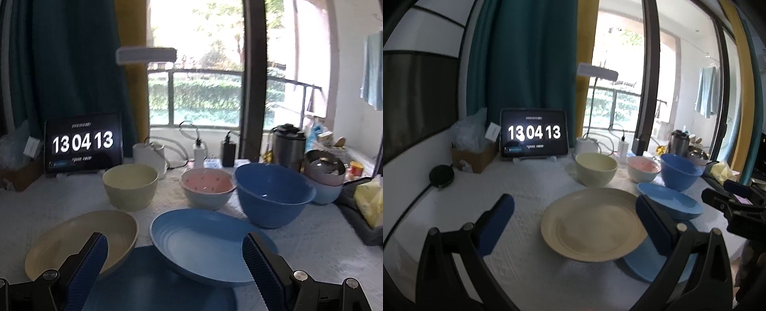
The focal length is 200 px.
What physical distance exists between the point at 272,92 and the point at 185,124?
3.455 feet

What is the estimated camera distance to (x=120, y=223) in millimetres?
304

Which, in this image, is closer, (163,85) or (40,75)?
(40,75)

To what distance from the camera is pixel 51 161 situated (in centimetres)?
48.3

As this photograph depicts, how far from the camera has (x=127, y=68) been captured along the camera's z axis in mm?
506

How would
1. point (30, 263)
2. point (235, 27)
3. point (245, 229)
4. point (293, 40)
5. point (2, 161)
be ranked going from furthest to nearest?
point (293, 40) > point (235, 27) > point (2, 161) > point (245, 229) > point (30, 263)

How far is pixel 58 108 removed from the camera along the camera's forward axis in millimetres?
540

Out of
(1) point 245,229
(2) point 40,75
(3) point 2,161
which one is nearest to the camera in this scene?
(1) point 245,229

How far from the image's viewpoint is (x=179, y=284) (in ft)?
0.75

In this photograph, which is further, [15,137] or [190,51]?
[190,51]

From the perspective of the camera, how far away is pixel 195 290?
21.9 cm

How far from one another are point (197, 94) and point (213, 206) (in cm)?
179.4

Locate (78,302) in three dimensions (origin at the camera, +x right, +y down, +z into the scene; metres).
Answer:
(-0.048, 0.062, 0.058)

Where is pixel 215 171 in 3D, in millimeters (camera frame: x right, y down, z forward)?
(57, 35, 464)

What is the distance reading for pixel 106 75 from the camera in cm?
50.7

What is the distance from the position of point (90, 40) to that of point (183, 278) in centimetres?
63.1

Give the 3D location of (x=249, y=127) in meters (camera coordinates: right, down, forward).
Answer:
(0.204, -0.099, 0.685)

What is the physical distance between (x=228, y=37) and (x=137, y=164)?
1.77 meters

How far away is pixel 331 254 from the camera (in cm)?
26.1

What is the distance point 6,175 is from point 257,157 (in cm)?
81.9

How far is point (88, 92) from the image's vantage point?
547 mm

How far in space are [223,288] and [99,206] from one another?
12.06 inches

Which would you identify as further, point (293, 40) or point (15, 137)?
point (293, 40)
